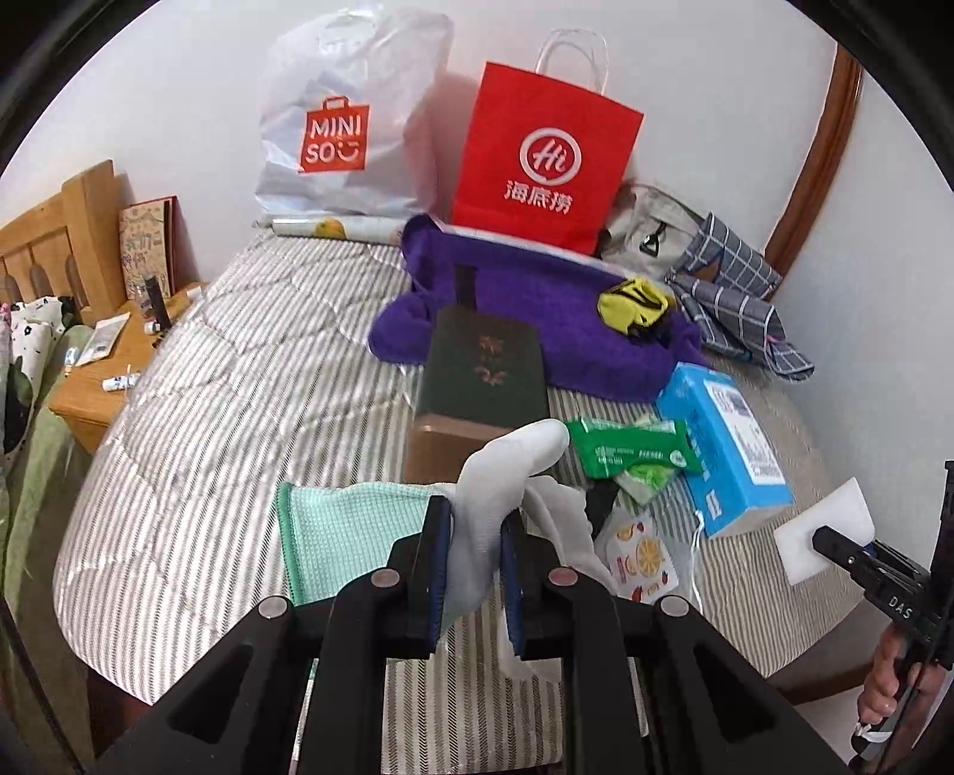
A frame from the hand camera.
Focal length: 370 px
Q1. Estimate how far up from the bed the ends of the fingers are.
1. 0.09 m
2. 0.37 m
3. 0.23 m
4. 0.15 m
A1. 1

